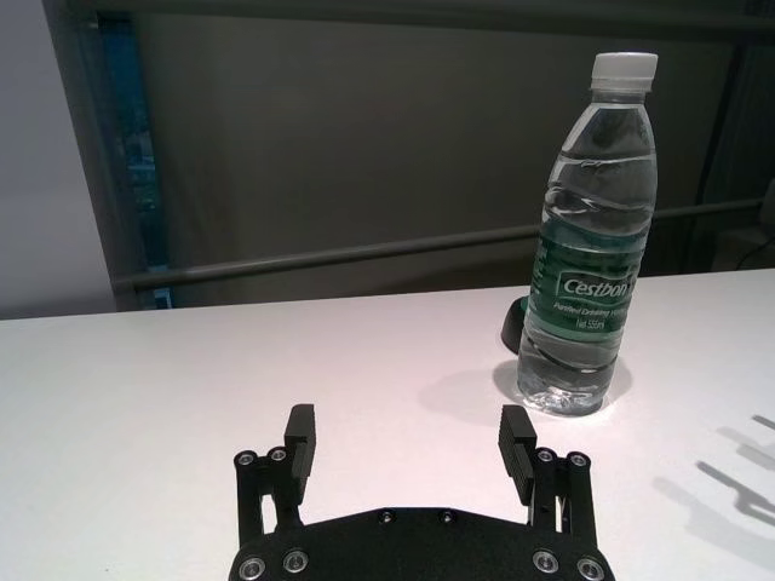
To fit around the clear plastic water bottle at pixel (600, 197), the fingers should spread 2.4 in.
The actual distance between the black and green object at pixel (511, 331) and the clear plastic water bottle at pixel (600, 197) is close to 6.3 in.
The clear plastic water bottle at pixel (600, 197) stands 8.9 in high.
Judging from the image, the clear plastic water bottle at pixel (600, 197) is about 8.9 in long.
